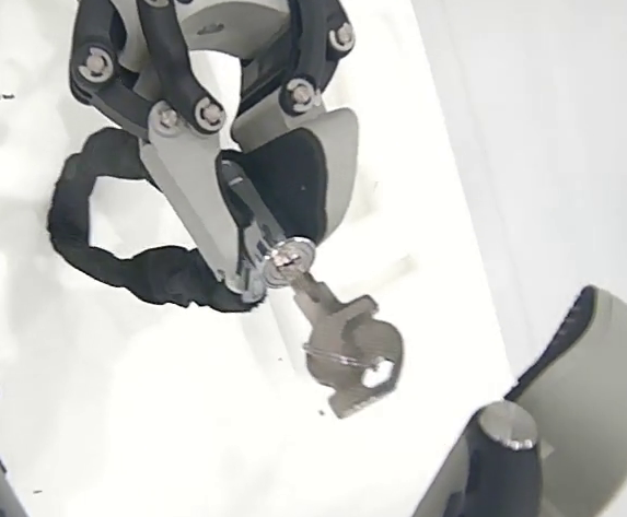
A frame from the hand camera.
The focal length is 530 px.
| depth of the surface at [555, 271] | 5.1ft |
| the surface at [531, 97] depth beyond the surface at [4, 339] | 3.7ft |
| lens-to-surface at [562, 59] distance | 5.0ft |
